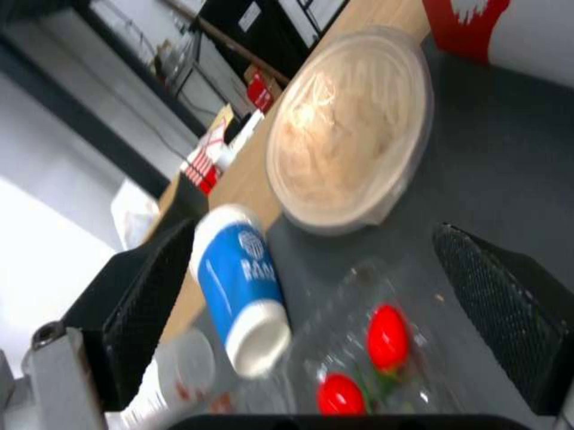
What depth would a depth sensor at the camera report for the beige pulp bowl at (349,129) in centimetres? -> 31.8cm
Is pixel (177,34) at a shallower depth than pixel (360,64)? (Y/N) -> N
Depth of the blue-and-white paper cup at (240,286) from the viewer in centimetres? -> 27.4cm
Say whether pixel (156,408) sits closer to the lens than pixel (152,28) does. (Y/N) -> Y
Of pixel (249,308) and pixel (177,357), which is a longer way from the camera? -> Pixel (177,357)
Tell me how far into the scene pixel (336,286) sits, measured from the camera. (Unit: centimetres) -> 27.2cm
